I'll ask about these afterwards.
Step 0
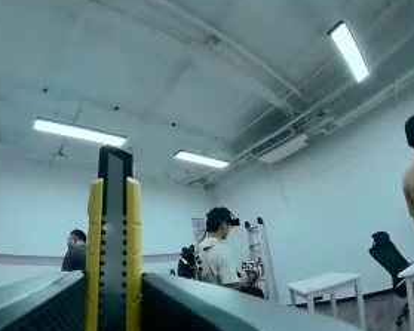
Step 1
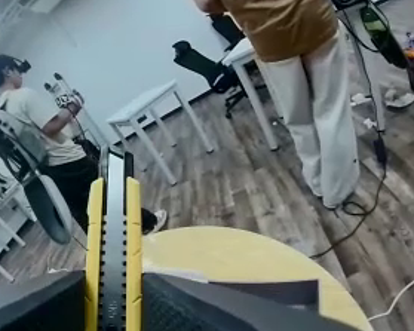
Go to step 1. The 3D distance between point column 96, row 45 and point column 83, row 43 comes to 0.22 meters.
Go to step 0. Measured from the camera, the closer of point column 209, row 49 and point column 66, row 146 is point column 209, row 49.
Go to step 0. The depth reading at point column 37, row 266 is 2.23 meters.
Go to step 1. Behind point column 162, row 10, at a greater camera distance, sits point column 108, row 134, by 0.79 meters.
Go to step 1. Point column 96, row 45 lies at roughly 2.78 meters from the camera.
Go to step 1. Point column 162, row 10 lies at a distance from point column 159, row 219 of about 2.75 meters.
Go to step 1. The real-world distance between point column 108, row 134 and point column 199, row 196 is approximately 2.57 meters.
